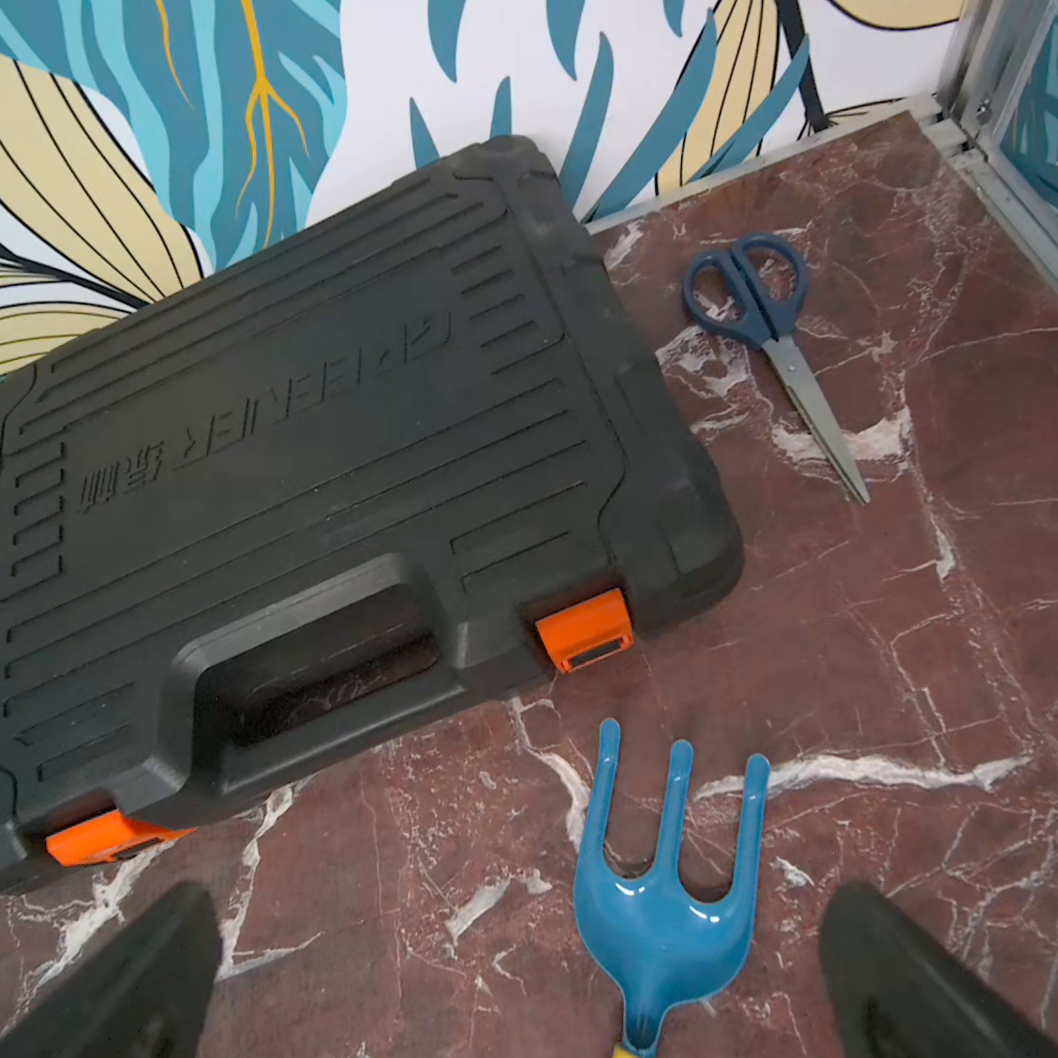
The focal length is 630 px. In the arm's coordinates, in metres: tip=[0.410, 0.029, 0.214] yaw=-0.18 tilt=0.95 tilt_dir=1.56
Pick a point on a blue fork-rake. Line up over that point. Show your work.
Blue fork-rake: pixel (672, 943)
Going straight down, the gripper lands at: (626, 905)
Error right in the picture ≈ 0.018 m
Error up in the picture ≈ -0.013 m
Picture right, in the arm's axes = (cos(yaw), sin(yaw)) = (cos(-0.18), sin(-0.18)) = (0.984, -0.179)
Picture up, in the arm's axes = (-sin(yaw), cos(yaw)) = (0.179, 0.984)
Move = error right × picture right + error up × picture up = 0.018 × (0.984, -0.179) + (-0.013) × (0.179, 0.984) = (0.015, -0.016) m
Target = tip + move = (0.410, 0.029) + (0.015, -0.016) = (0.425, 0.013) m
Distance to move = √(0.015² + (-0.016)²) = 0.022 m
Already lined up (within 0.02 m)? 0.022 ≥ 0.02, so no
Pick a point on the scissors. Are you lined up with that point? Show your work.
Scissors: pixel (766, 314)
Going straight down, the gripper lands at: (626, 905)
Error right in the picture ≈ 0.098 m
Error up in the picture ≈ 0.271 m
Picture right, in the arm's axes = (cos(yaw), sin(yaw)) = (cos(-0.18), sin(-0.18)) = (0.984, -0.179)
Picture up, in the arm's axes = (-sin(yaw), cos(yaw)) = (0.179, 0.984)
Move = error right × picture right + error up × picture up = 0.098 × (0.984, -0.179) + 0.271 × (0.179, 0.984) = (0.145, 0.249) m
Target = tip + move = (0.410, 0.029) + (0.145, 0.249) = (0.555, 0.278) m
Distance to move = √(0.145² + 0.249²) = 0.288 m
Lined up (within 0.02 m)? 0.288 ≥ 0.02, so no
